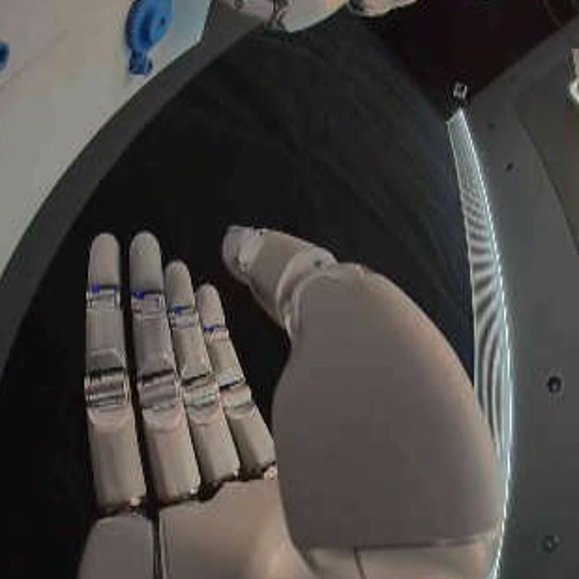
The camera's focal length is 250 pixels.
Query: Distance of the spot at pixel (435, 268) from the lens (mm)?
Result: Depth: 1400 mm.
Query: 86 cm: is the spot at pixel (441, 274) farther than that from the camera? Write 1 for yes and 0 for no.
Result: 1
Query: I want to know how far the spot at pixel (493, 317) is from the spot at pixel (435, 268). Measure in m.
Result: Just about 0.66 m.
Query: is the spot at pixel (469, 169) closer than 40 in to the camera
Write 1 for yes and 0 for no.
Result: 0
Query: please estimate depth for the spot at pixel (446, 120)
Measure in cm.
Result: Its depth is about 245 cm.
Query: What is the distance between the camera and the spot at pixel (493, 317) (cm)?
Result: 149 cm.
